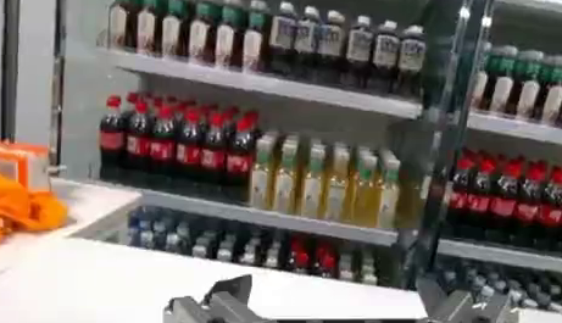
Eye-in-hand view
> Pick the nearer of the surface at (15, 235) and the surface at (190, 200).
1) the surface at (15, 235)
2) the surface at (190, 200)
1
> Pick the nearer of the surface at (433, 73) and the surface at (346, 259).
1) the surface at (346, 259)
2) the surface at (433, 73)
2
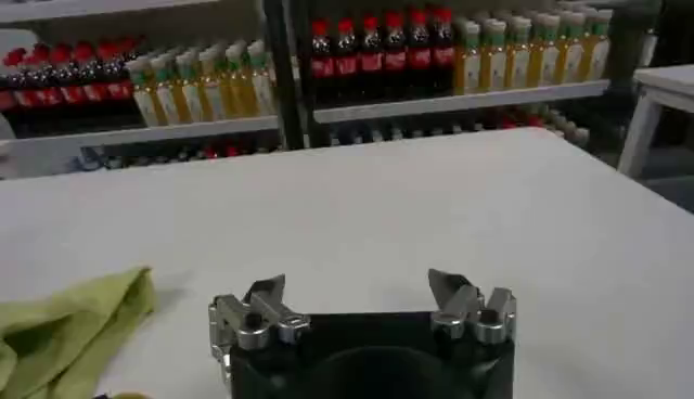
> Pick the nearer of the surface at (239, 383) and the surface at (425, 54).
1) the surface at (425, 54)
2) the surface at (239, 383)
2
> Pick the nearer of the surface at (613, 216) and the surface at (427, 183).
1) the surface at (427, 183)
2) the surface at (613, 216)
2
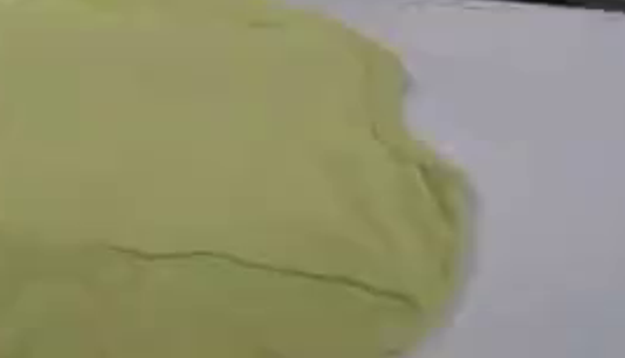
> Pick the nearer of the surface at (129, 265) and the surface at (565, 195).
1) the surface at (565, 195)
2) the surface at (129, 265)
2
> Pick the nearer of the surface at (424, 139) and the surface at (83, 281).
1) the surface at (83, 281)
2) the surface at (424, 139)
1
